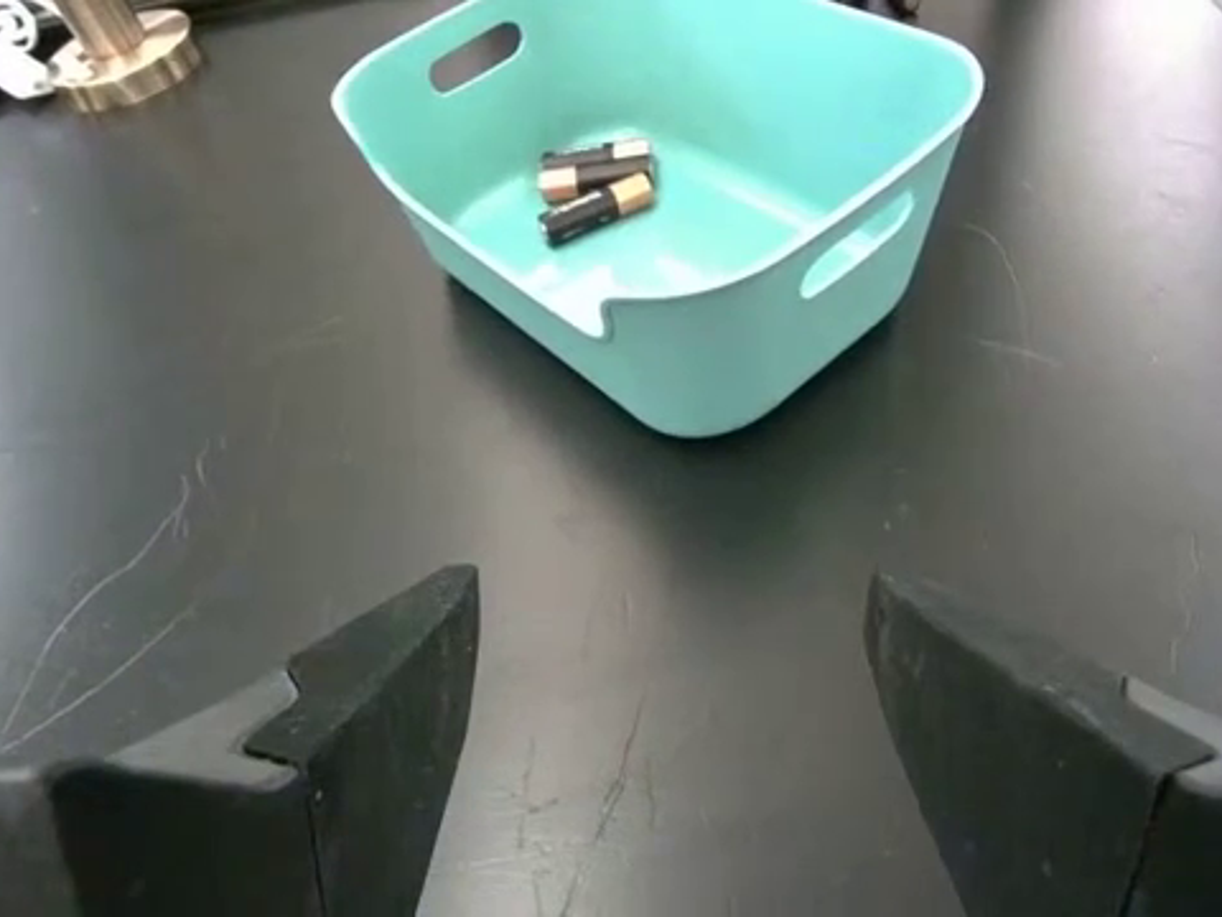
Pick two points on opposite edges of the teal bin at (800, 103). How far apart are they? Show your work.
Physical size ≈ 19.1 cm
Opposite edges: (411, 219), (927, 219)
Size in pixels = 927 − 411 = 516 px
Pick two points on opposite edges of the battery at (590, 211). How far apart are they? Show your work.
Physical size ≈ 5.8 cm
Opposite edges: (543, 232), (653, 185)
Size in pixels = √((653 − 543)² + (232 − 185)²) = 120 px
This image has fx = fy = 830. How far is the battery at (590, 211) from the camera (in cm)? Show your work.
Depth = focal length × physical size ÷ size in pixels = 830 × 5.8 ÷ 120 = 40.1 cm
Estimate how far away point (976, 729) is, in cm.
8.0
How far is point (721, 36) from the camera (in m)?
0.364
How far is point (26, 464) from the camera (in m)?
0.356
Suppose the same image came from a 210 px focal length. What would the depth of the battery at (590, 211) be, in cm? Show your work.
Depth = focal length × physical size ÷ size in pixels = 210 × 5.8 ÷ 120 = 10.2 cm
